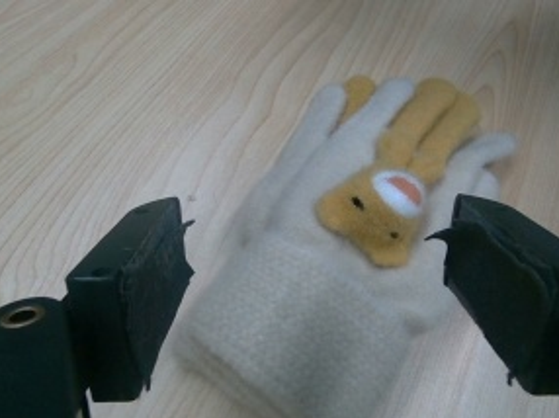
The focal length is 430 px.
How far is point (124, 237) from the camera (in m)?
0.085
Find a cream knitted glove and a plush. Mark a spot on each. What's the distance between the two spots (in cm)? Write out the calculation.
Cream knitted glove: pixel (296, 331), depth ≈ 15.5 cm
Plush: pixel (370, 209), depth ≈ 16.0 cm
Gap in the image plane ≈ 5.3 cm
Depth gap = 16.0 - 15.5 = 0.5 cm
Total distance = √(gap in the image plane² + depth gap²) = √(5.3² + 0.5²) = 5.3 cm
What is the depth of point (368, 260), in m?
0.165
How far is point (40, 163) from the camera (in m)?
0.219
